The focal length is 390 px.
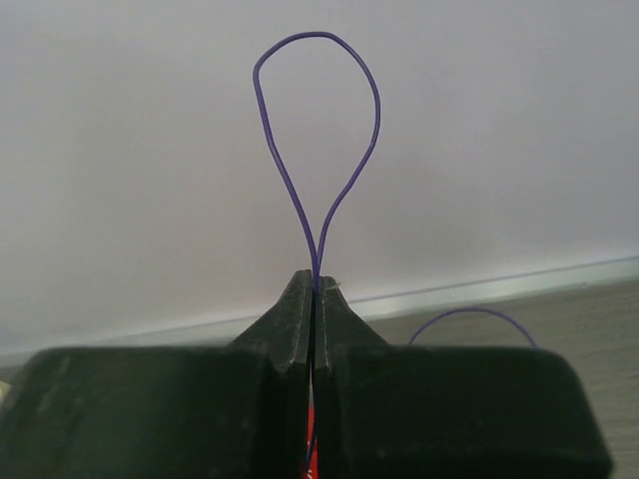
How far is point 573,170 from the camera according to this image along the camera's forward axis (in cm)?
34.9

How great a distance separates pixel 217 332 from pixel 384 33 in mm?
445

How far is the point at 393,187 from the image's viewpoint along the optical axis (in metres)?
0.363

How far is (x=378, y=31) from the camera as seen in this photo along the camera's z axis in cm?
25.2

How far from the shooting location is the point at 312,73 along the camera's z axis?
10.80 inches

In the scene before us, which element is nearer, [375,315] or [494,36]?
[494,36]

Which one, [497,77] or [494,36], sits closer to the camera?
[494,36]

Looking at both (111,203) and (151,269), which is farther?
(151,269)

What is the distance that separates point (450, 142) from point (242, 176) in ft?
0.595

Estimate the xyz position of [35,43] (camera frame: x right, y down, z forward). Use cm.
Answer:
(-18.8, -12.9, 25.4)

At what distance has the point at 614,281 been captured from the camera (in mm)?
442

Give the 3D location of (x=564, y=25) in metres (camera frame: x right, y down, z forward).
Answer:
(0.158, -0.139, 0.251)

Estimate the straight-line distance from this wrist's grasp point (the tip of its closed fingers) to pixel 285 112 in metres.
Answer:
0.190

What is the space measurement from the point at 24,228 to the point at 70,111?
178mm

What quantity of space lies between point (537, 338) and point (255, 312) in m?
0.353

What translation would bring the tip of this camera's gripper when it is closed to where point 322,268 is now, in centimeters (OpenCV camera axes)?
(0.5, 1.8, 31.7)

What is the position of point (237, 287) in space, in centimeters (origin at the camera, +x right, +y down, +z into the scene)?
(-10.7, 6.2, 49.8)

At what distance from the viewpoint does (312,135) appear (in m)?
0.316

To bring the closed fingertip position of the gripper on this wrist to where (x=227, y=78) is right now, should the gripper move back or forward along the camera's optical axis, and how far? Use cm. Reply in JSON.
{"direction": "forward", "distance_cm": 12.6}

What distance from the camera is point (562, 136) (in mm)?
320

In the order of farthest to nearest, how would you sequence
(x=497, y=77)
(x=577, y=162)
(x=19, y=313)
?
1. (x=19, y=313)
2. (x=577, y=162)
3. (x=497, y=77)

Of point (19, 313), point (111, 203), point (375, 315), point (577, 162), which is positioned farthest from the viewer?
point (19, 313)

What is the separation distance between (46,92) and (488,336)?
474mm

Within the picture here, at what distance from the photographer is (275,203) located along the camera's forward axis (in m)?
0.377

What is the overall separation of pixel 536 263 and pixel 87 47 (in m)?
0.491

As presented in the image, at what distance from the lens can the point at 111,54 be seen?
10.26 inches

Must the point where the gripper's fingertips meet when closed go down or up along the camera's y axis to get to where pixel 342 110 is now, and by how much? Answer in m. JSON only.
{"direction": "up", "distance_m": 0.116}
